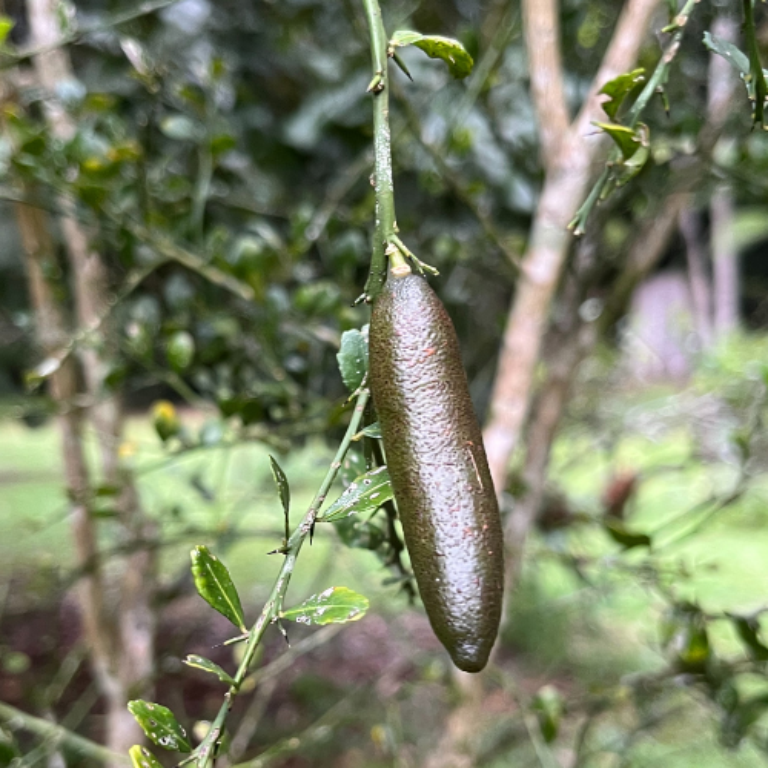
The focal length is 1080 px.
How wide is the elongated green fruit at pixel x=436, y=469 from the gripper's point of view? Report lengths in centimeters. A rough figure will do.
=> 2 centimeters.
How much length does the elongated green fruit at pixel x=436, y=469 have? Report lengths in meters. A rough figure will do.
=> 0.08 meters.
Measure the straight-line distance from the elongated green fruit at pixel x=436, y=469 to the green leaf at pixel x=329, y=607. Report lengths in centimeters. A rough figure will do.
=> 4 centimeters.
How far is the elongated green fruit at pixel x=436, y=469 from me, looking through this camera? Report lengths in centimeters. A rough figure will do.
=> 22 centimeters.
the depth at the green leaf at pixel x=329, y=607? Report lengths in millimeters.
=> 230 millimeters.
